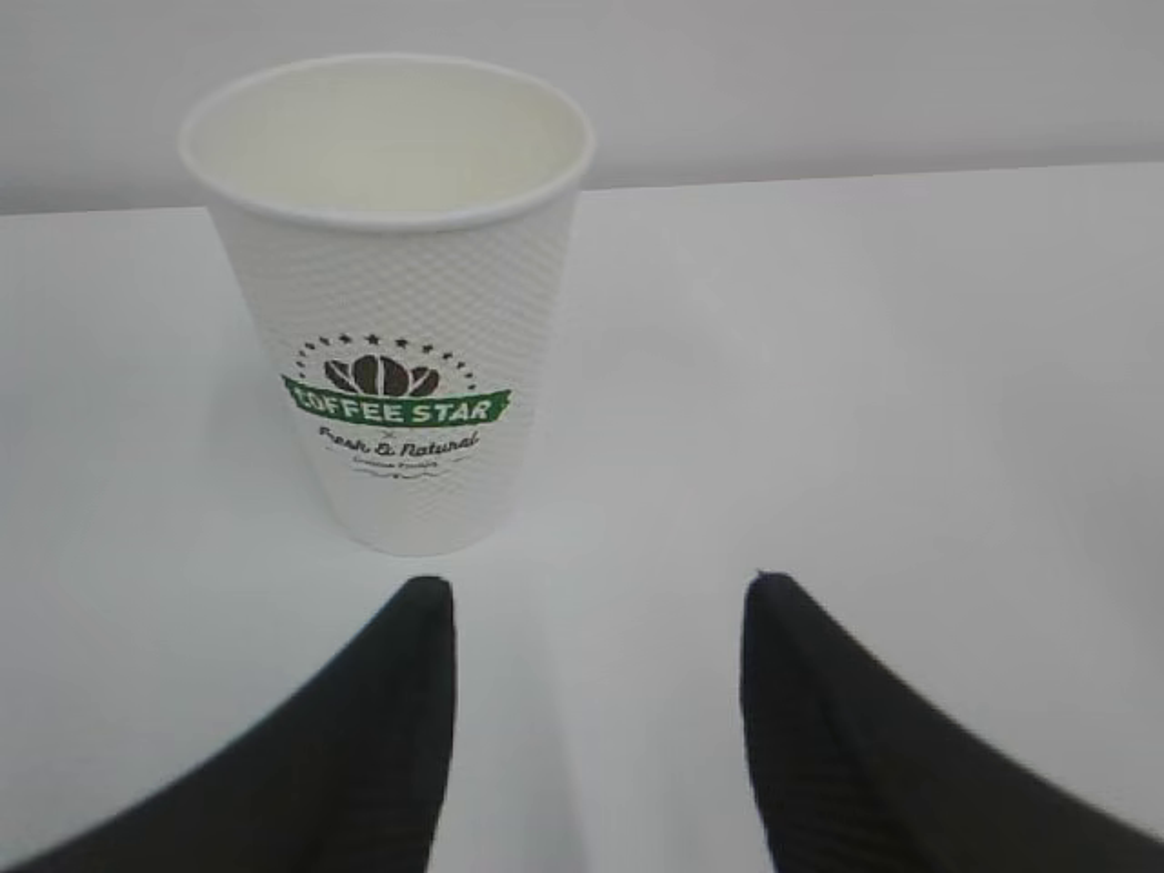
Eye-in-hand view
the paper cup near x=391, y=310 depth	0.188 m
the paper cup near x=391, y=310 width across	0.077 m
